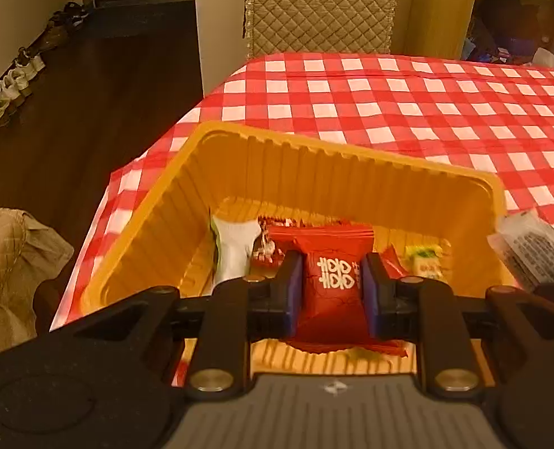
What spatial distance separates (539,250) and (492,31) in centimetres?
129.3

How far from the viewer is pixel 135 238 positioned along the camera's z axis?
281 millimetres

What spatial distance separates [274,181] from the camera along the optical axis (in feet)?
1.221

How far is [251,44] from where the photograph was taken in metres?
1.093

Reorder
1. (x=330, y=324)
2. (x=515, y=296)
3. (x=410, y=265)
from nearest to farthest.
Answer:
(x=515, y=296) < (x=330, y=324) < (x=410, y=265)

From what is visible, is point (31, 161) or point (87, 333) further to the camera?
point (31, 161)

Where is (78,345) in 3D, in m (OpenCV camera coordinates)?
(-0.039, 0.024, 0.072)

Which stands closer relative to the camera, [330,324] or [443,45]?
[330,324]

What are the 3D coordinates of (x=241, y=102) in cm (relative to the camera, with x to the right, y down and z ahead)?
(-4.5, -14.8, 49.5)

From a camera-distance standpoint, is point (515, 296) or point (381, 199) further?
point (381, 199)

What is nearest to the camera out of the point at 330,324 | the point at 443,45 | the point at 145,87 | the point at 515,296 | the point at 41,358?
the point at 41,358

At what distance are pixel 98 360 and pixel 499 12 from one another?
145.9cm

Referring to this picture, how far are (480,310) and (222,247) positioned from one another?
24.6 cm

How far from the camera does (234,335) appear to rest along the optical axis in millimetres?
80

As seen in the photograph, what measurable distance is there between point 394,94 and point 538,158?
0.206 metres

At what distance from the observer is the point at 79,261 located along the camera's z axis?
355 mm

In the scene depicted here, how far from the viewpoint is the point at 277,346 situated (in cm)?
29.4

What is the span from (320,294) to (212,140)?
0.260m

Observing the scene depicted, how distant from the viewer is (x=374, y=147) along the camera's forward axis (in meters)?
0.438

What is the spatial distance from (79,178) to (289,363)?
56.31 inches

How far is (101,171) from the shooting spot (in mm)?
1493

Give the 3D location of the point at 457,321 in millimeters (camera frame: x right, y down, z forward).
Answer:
(36, 21, 79)

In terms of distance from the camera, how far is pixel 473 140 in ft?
1.463
